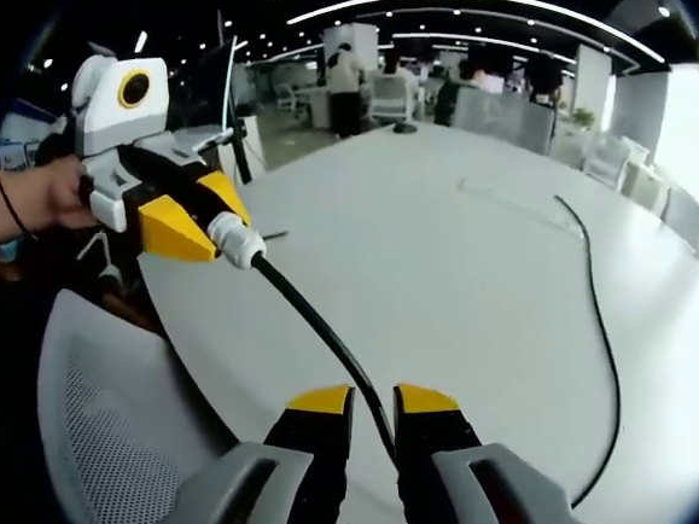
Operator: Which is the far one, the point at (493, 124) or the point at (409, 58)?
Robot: The point at (409, 58).
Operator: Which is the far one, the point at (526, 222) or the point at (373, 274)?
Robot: The point at (526, 222).
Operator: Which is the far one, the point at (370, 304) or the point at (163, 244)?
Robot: The point at (370, 304).
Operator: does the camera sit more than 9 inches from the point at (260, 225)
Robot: Yes.
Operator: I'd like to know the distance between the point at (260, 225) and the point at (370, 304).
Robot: Around 10.4 inches.
